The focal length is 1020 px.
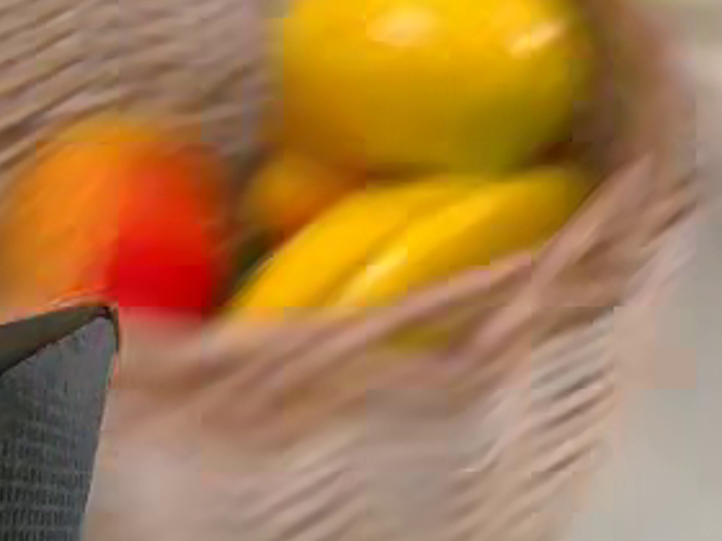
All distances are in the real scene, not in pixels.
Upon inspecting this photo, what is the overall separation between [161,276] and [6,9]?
0.10 metres

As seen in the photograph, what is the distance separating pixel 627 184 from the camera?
6.65 inches

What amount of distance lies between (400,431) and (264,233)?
118 mm

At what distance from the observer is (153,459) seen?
5.96 inches

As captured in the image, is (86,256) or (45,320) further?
(86,256)

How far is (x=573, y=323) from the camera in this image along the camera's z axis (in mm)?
166

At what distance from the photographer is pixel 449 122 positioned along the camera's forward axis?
23.3cm

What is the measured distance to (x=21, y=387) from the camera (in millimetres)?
80

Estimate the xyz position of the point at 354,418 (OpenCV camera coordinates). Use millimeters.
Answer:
(-1, 22, 154)

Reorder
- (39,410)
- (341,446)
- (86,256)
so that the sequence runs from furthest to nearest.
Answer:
(86,256), (341,446), (39,410)

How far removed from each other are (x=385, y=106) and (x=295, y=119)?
0.078ft

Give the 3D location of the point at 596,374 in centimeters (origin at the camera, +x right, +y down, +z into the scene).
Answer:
(4.4, 1.9, 19.0)

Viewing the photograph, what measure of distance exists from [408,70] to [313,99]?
0.02 meters

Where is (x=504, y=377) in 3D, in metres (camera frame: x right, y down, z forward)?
(0.023, 0.017, 0.165)

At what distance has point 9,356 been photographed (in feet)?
0.27

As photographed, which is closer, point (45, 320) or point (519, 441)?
point (45, 320)

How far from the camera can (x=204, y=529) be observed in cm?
16.5

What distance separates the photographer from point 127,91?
1.002 ft

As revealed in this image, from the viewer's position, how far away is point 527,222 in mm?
212

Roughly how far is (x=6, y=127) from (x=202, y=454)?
0.17 metres

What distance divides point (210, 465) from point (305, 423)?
0.02m

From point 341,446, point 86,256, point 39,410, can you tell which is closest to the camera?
point 39,410
